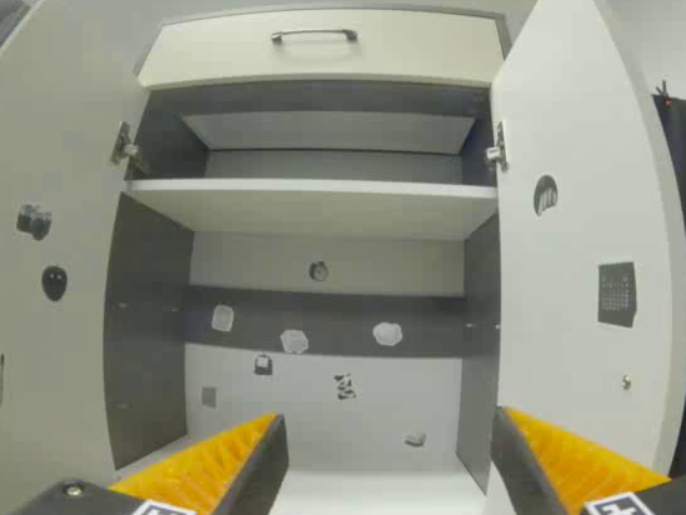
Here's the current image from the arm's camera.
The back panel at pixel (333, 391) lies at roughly 65.5 cm from the camera.
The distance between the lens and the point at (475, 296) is 58.8 cm.
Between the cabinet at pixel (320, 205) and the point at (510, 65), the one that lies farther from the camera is the cabinet at pixel (320, 205).
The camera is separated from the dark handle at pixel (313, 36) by 48.6 cm.
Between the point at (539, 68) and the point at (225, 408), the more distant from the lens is the point at (225, 408).
